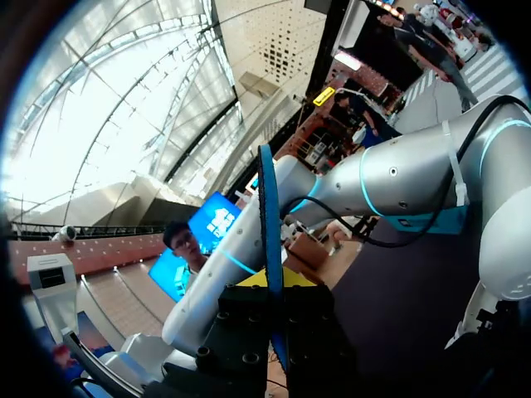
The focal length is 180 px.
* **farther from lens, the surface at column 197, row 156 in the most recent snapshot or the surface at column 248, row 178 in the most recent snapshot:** The surface at column 248, row 178 in the most recent snapshot.
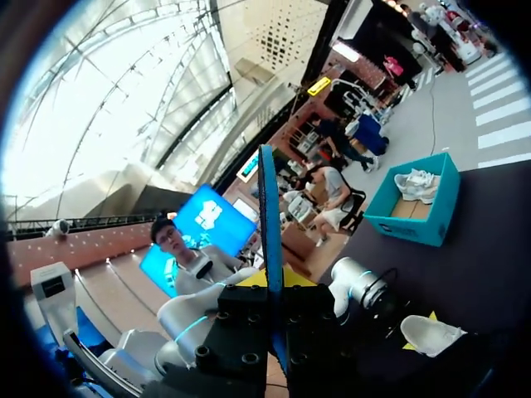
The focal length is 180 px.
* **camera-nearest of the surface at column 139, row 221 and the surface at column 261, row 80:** The surface at column 139, row 221.
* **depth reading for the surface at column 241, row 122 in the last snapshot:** 19.3 ft.
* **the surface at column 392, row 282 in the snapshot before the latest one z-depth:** 1.7 ft.
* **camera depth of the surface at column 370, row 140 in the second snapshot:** 9.9 ft.
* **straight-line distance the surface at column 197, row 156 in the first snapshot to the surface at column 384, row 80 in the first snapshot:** 24.0 ft.
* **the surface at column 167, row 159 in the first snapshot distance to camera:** 15.5 ft.
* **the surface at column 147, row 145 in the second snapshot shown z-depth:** 13.3 ft.
